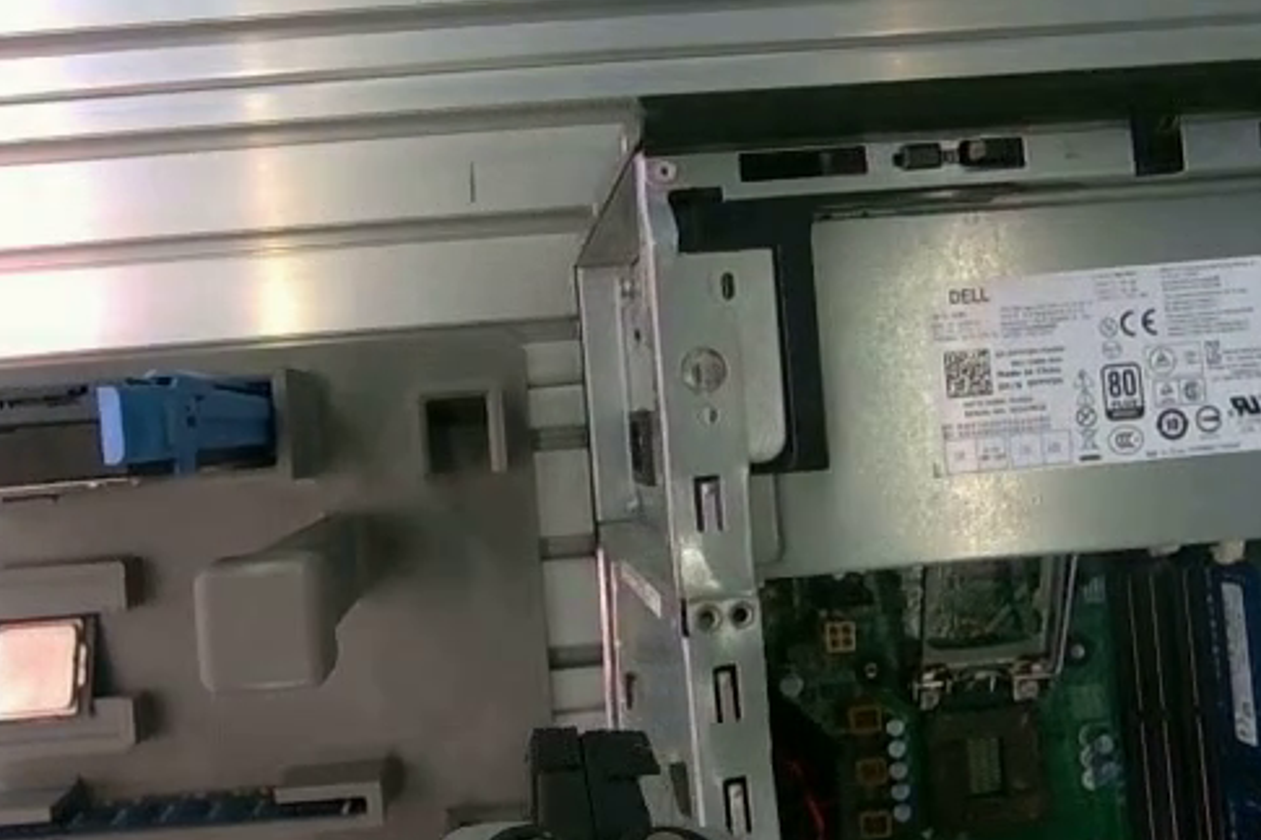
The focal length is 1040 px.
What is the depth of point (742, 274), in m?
0.21
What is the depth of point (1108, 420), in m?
0.22
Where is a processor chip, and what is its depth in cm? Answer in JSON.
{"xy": [40, 656], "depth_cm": 35.5}
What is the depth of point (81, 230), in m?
0.38
